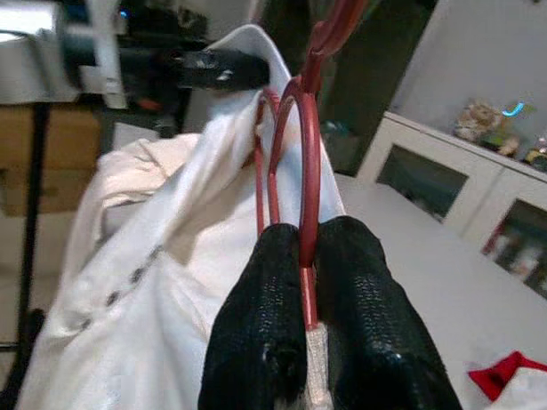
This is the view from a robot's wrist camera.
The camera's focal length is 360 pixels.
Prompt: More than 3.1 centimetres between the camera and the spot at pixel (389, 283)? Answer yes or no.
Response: yes

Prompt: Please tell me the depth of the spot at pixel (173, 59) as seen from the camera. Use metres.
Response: about 0.253 metres

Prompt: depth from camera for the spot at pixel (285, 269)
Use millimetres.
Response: about 73 millimetres

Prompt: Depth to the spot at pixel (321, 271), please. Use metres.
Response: about 0.079 metres

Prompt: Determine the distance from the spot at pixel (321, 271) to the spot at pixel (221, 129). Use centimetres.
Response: about 20.6 centimetres

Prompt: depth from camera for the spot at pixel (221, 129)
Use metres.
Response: about 0.266 metres

